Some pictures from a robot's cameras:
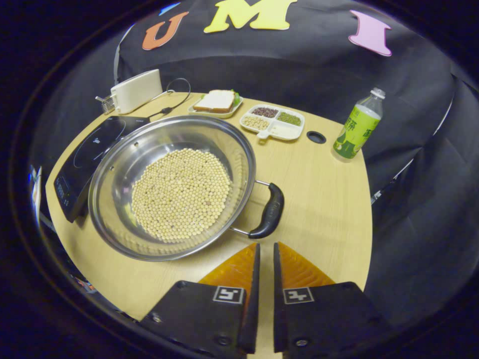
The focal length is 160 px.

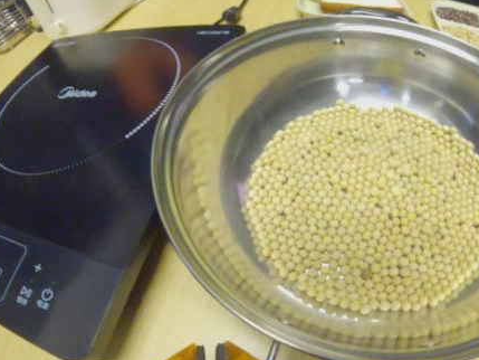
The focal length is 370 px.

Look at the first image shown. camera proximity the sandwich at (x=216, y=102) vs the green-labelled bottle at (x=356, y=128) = green-labelled bottle
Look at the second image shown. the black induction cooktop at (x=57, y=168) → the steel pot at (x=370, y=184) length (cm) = 22
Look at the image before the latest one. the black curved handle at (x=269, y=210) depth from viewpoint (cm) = 17
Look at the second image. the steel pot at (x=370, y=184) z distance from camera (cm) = 24
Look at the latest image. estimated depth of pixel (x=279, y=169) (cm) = 26
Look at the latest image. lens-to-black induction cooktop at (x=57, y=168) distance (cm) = 23
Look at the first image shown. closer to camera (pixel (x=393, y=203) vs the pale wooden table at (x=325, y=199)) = pale wooden table at (x=325, y=199)
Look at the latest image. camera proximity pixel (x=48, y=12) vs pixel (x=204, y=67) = pixel (x=204, y=67)
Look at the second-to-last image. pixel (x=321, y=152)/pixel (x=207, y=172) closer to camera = pixel (x=207, y=172)
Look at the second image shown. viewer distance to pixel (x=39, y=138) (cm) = 26
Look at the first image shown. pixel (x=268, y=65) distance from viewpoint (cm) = 46
